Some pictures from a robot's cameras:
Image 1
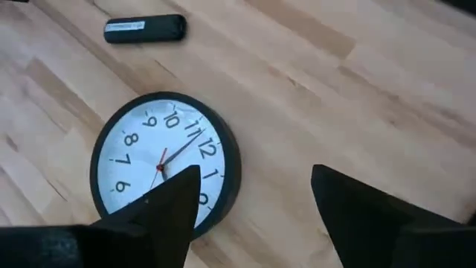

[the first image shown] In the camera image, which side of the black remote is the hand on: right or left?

right

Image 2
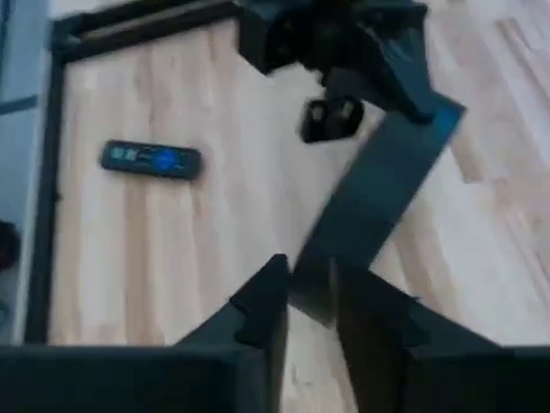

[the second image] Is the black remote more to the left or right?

left

